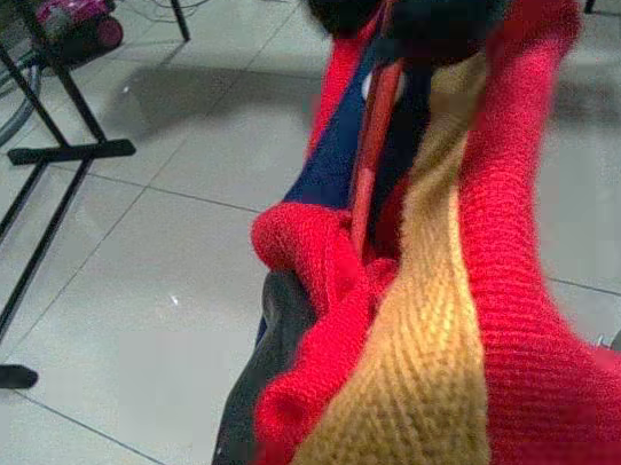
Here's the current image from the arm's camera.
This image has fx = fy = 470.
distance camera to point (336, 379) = 65 millimetres
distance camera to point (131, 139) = 1242 millimetres
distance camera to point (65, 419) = 786 millimetres
